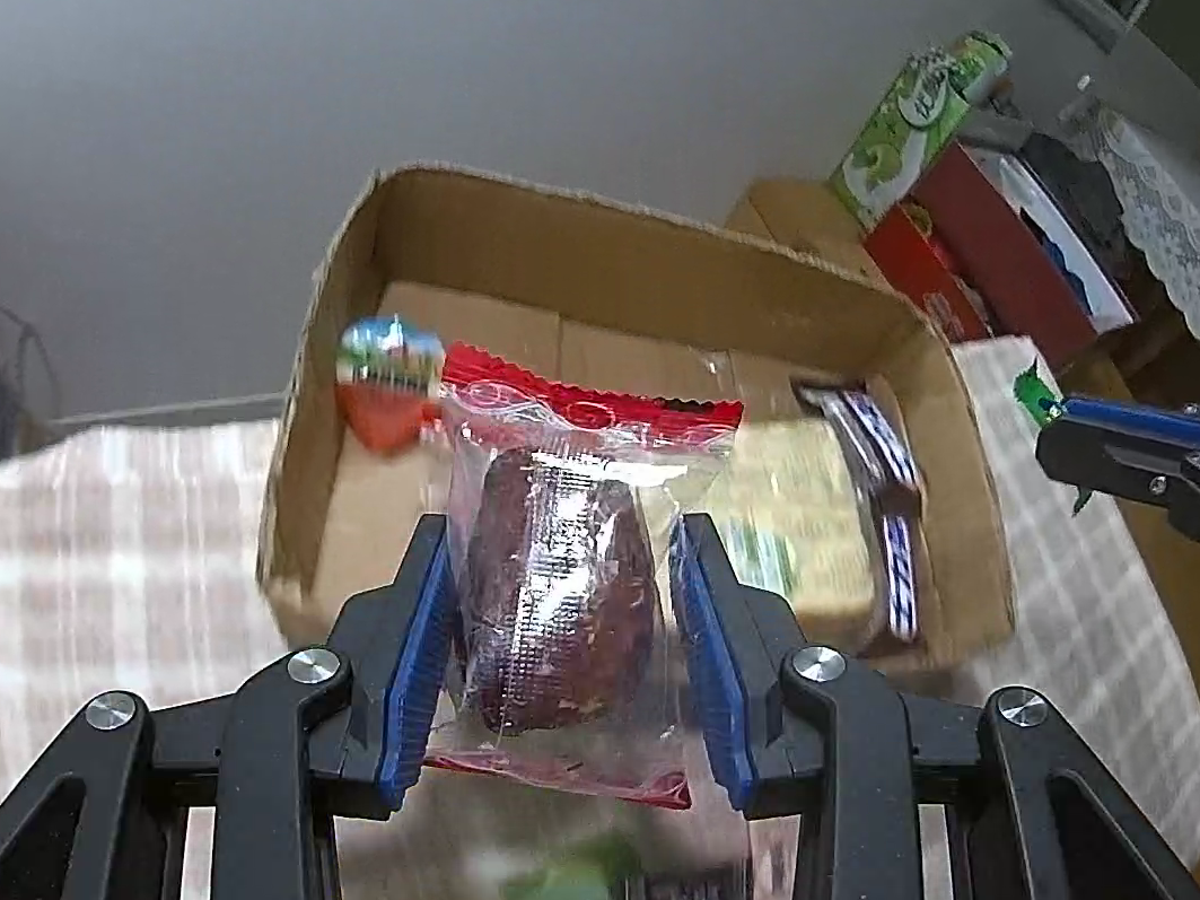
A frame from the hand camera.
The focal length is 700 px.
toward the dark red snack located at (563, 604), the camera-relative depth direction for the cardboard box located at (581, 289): closer
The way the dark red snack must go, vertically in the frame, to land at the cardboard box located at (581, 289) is up.
